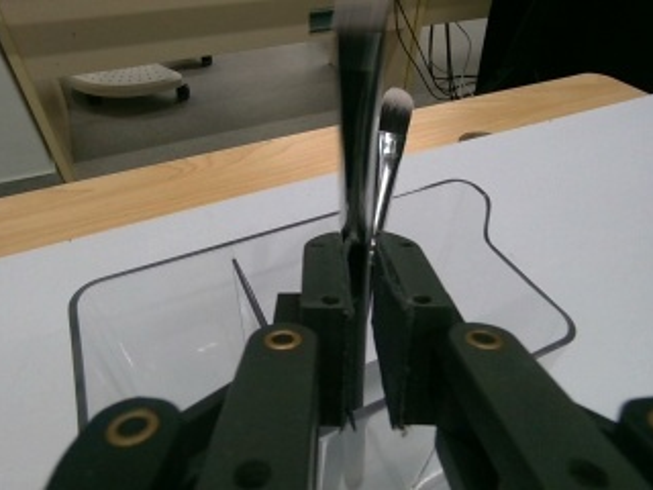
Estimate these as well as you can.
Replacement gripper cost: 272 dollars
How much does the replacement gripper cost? 272 dollars
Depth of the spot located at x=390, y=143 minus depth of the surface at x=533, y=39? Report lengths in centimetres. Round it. -116 cm
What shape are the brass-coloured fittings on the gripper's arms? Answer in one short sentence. They are round rings.
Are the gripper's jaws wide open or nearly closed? Nearly closed
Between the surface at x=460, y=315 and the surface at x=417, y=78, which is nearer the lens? The surface at x=460, y=315
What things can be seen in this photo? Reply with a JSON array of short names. ["black gripper", "brushes", "clear plastic container", "white table surface", "wooden table edge", "cables", "grey floor"]
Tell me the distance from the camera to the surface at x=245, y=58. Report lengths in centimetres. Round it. 204 cm
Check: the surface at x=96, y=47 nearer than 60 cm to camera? No
